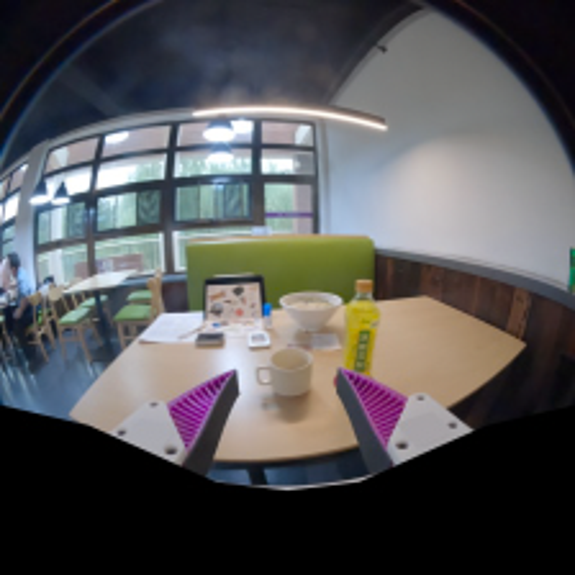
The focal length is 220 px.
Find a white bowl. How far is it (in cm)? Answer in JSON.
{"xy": [306, 319], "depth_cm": 68.0}
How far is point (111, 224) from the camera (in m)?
2.464
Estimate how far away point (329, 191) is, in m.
3.125
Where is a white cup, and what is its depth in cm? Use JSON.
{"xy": [291, 378], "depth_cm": 39.2}
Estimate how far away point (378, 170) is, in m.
1.827
